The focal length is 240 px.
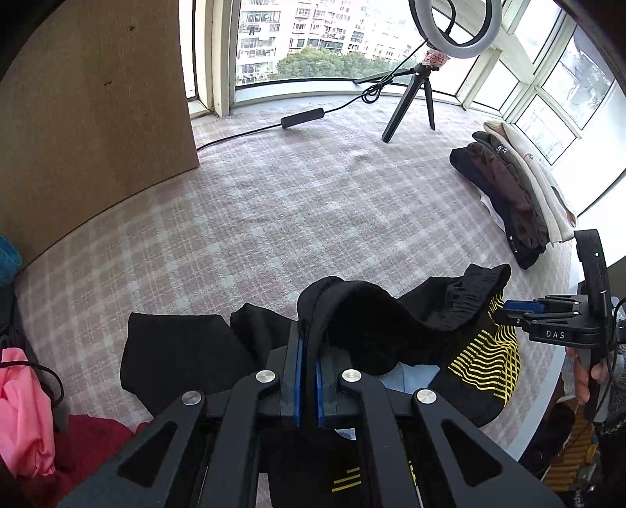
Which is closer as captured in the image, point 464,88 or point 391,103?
point 391,103

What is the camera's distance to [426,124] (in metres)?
0.453

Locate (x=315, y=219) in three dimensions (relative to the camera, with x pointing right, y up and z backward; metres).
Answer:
(0.008, 0.050, -0.270)

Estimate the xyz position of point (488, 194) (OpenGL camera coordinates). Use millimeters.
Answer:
(333, 125, -335)

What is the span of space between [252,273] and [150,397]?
151 mm

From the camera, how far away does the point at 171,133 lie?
0.711 feet

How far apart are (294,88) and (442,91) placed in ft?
1.998

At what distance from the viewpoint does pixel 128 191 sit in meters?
0.232

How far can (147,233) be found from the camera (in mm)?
224

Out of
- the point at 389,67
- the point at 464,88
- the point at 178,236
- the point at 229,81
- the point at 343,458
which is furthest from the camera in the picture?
the point at 464,88

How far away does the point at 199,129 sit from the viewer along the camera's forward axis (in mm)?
310

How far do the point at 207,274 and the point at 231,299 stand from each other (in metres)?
0.035

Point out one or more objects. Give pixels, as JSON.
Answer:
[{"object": "ring-light tripod", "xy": [403, 105]}, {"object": "wooden board", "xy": [90, 117]}, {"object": "black garment", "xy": [364, 320]}]

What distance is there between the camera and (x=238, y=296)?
0.217 metres

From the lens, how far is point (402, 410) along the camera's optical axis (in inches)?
2.47

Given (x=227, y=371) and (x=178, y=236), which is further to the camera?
(x=178, y=236)

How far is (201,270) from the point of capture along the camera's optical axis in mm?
220

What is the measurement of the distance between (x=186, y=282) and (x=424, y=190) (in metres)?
0.356
